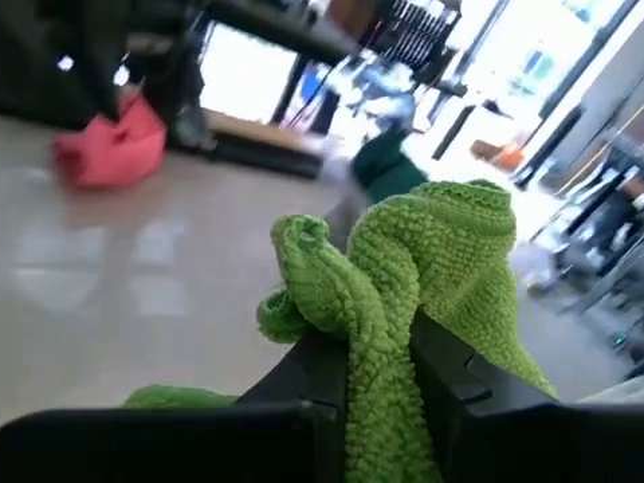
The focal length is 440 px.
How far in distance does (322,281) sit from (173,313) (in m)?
0.37

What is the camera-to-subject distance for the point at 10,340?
1.085 ft

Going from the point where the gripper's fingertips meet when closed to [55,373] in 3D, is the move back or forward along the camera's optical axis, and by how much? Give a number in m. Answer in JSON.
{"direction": "forward", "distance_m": 0.217}

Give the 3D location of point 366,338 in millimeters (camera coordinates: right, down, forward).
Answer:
(8, 18, 80)

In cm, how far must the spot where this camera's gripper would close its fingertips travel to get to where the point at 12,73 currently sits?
26.0

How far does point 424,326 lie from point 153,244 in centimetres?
44.7

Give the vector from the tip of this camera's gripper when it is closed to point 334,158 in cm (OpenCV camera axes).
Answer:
(1.6, -19.6, 82.7)

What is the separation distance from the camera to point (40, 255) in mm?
405

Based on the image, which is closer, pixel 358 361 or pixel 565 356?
pixel 358 361

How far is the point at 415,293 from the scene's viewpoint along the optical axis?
9.3 cm

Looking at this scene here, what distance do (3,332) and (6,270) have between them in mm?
69

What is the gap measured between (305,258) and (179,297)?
14.93 inches

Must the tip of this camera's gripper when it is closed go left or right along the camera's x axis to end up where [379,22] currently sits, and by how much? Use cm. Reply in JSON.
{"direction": "right", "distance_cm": 28.7}

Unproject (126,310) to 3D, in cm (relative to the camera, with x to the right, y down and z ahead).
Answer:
(-17.9, 6.3, 39.9)

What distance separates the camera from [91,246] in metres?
0.44

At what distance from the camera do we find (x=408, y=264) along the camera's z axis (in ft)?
0.31

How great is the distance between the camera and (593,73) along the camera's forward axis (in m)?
3.70

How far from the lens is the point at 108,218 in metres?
0.49

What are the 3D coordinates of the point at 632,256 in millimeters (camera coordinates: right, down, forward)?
(2149, 106, 2962)

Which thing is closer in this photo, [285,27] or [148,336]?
[148,336]

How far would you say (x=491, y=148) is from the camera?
4.14 metres

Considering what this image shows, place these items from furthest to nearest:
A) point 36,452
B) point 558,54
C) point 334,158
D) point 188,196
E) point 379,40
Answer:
point 558,54
point 379,40
point 334,158
point 188,196
point 36,452

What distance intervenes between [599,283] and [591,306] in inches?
6.96

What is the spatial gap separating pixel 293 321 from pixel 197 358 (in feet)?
1.07

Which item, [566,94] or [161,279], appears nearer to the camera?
[161,279]

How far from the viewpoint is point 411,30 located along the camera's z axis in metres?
2.32

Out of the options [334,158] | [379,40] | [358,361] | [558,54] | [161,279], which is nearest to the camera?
[358,361]
